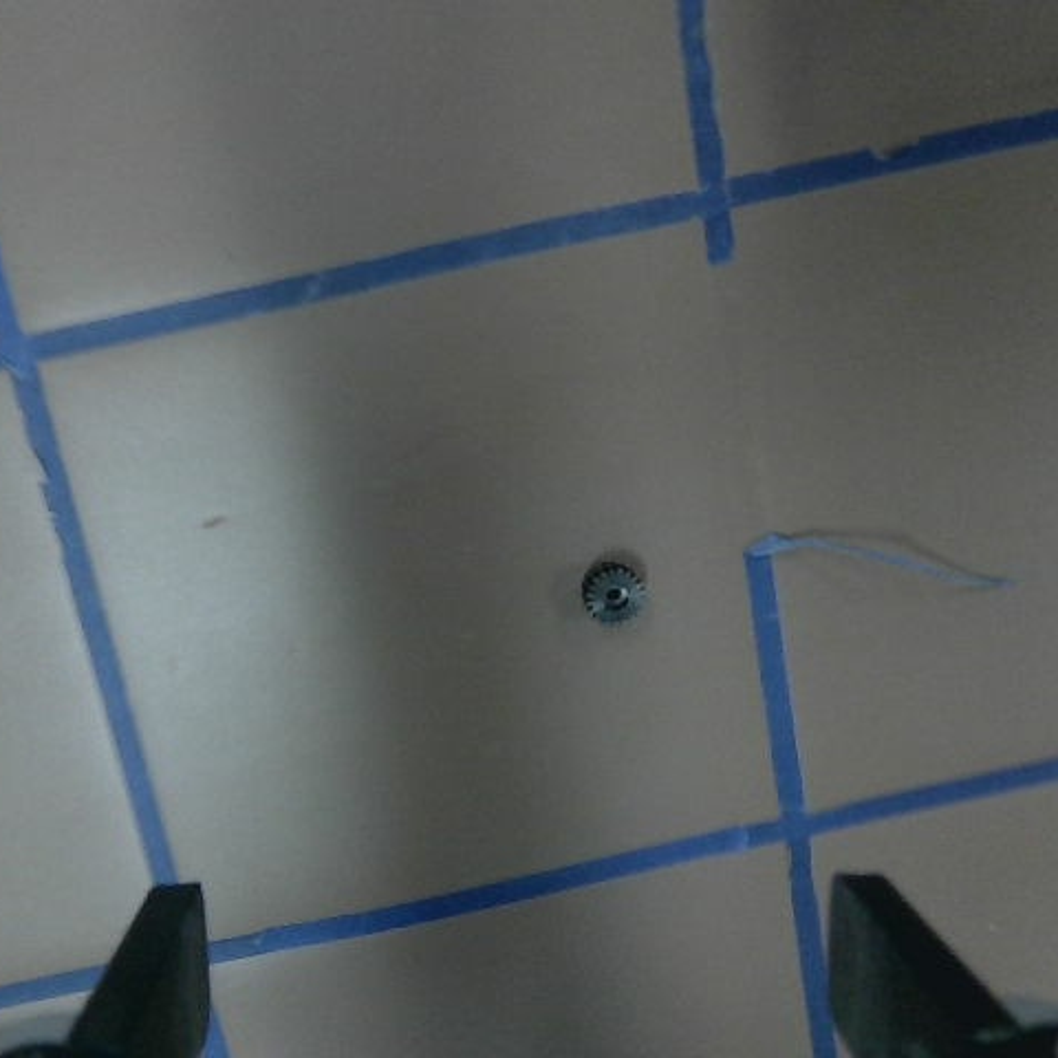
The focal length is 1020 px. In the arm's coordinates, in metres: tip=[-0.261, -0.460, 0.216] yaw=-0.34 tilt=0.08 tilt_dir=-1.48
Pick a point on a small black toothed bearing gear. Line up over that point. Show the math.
Small black toothed bearing gear: pixel (613, 589)
Spot straight below the gripper: (448, 580)
Gap right in the image: about 0.060 m
Gap up in the image: about -0.005 m
Image right, in the arm's axes = (cos(yaw), sin(yaw)) = (cos(-0.34), sin(-0.34)) = (0.943, -0.333)
Image up, in the arm's axes = (-sin(yaw), cos(yaw)) = (0.333, 0.943)
Move = gap right * image right + gap up * image up = 0.060 * (0.943, -0.333) + (-0.005) * (0.333, 0.943) = (0.055, -0.025) m
Goal = tip + move = (-0.261, -0.460) + (0.055, -0.025) = (-0.206, -0.485) m
Distance to move = sqrt(0.055^2 + (-0.025)^2) = 0.060 m
Already lined up (within 0.02 m)? 0.060 >= 0.02, so no
